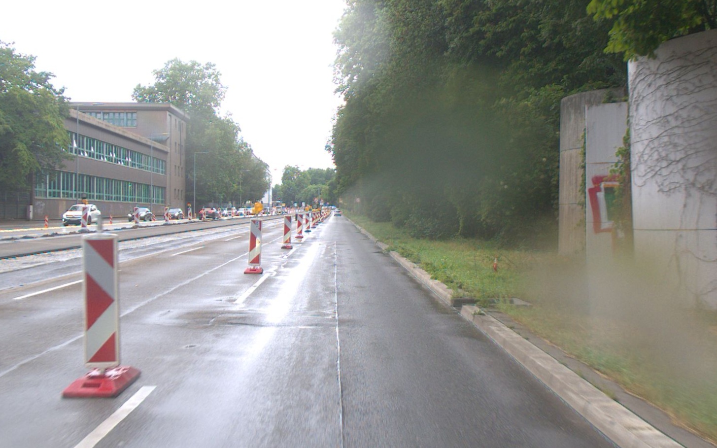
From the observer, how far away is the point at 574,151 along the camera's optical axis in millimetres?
22894

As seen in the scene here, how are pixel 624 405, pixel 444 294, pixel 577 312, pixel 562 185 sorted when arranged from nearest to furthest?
pixel 624 405, pixel 577 312, pixel 444 294, pixel 562 185

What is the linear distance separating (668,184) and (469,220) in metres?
19.4

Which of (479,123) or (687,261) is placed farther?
(479,123)

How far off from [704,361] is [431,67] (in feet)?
93.3

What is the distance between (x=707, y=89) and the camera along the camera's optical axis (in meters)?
12.7

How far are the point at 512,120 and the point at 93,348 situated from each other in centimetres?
2014

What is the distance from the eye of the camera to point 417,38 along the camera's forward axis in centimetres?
3378

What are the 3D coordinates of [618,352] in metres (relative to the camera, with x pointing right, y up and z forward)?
(2.48, -1.16, 7.62)

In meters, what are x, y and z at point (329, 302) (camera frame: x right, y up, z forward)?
(-0.47, -1.23, 13.13)

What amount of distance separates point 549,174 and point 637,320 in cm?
1517

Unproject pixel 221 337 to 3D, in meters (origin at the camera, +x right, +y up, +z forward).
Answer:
(-1.62, -1.28, 9.47)

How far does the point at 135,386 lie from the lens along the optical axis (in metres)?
6.75

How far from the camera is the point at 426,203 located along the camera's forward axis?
3590 centimetres

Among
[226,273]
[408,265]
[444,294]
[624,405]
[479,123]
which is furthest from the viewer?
[479,123]

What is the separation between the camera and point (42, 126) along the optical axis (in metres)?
61.6

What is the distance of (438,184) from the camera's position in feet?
106

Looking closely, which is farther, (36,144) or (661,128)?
(36,144)

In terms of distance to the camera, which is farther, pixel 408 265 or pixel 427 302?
pixel 408 265

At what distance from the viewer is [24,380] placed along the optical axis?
270 inches

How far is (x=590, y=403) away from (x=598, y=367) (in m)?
1.25

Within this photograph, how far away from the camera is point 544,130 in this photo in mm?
25295

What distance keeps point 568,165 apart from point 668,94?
387 inches
